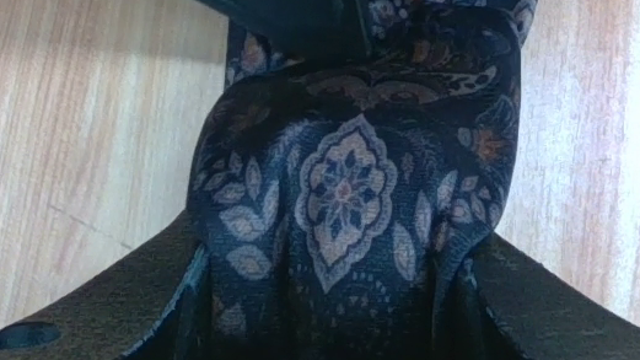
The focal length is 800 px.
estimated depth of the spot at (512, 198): 15.3 centimetres
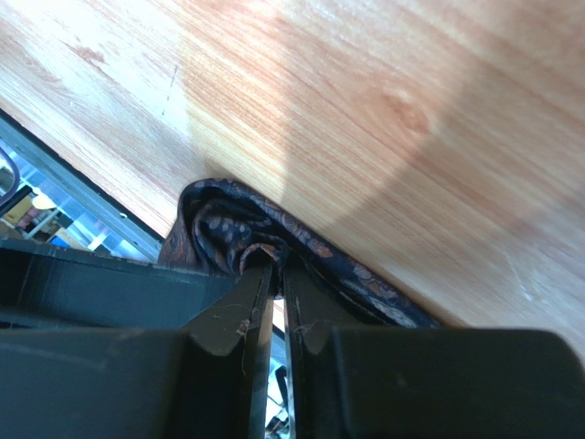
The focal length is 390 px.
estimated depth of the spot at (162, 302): 12.5 centimetres
